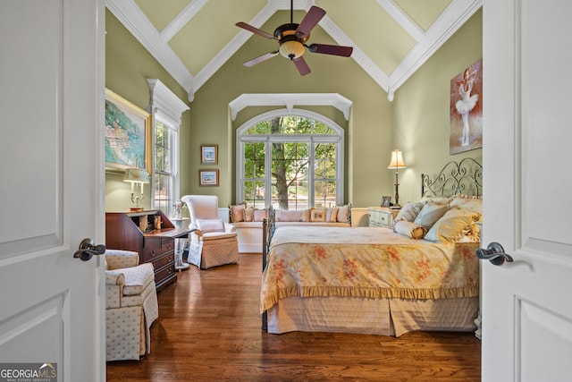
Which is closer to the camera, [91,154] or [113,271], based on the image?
[91,154]

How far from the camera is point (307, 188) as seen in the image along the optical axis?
616cm

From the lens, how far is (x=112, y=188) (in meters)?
3.05

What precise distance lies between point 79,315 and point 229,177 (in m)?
4.81

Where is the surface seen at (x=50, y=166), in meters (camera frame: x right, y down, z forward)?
(-0.70, -0.07, 0.84)

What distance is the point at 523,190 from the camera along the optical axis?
83 cm

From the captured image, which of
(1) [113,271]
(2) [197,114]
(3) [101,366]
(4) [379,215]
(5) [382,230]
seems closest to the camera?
(3) [101,366]

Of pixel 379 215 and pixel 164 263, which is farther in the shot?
pixel 379 215

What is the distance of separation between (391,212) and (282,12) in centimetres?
430

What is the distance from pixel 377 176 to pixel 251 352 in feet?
14.3

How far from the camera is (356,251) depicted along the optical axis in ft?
7.66

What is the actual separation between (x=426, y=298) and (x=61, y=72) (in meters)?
2.63

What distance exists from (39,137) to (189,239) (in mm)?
4176

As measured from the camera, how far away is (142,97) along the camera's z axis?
146 inches

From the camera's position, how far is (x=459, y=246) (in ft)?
7.65

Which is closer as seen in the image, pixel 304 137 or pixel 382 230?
pixel 382 230

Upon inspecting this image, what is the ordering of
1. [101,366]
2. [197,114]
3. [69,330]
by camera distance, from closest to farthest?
1. [69,330]
2. [101,366]
3. [197,114]

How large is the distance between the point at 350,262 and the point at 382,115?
4.07 meters

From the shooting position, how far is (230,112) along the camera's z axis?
5.86m

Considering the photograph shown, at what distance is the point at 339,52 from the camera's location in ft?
10.6

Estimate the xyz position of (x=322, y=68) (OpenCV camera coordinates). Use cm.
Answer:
(72, -243, 560)

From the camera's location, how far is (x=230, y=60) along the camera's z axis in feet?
18.4

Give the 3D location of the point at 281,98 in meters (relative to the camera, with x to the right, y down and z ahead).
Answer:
(-0.10, -1.90, 5.81)
